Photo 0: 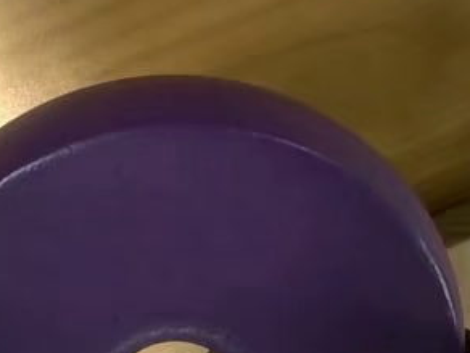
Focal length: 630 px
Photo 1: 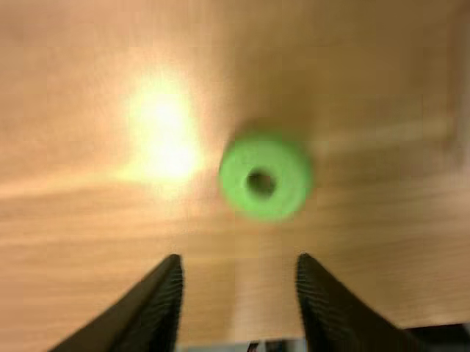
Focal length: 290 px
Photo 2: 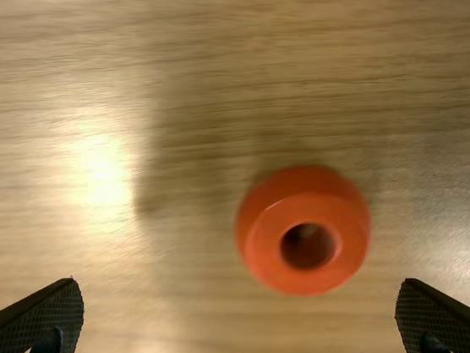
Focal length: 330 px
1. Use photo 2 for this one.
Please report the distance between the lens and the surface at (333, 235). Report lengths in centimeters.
Its depth is about 9.7 cm.
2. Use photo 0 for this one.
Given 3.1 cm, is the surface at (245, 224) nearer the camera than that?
no
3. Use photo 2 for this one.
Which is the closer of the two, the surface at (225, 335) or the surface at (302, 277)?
That would be the surface at (302, 277).
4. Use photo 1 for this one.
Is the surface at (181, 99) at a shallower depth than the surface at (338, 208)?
yes
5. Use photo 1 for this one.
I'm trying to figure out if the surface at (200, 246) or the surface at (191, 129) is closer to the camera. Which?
The closer one is the surface at (191, 129).
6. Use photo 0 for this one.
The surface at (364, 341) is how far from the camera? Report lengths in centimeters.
About 7.9 cm from the camera.
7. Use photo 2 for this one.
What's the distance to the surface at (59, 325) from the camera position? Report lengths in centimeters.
It's about 8.4 cm away.
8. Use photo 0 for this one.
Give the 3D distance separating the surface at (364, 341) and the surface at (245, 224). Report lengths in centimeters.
About 2.1 cm apart.
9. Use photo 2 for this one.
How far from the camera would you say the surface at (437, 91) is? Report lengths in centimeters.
That's 10.0 cm.
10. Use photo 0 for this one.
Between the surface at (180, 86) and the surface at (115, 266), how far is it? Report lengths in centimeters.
That's roughly 2.4 cm.
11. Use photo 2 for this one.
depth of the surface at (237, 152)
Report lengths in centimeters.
10.9 cm or so.
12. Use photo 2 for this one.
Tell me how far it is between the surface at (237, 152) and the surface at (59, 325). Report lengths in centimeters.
roughly 7.0 cm
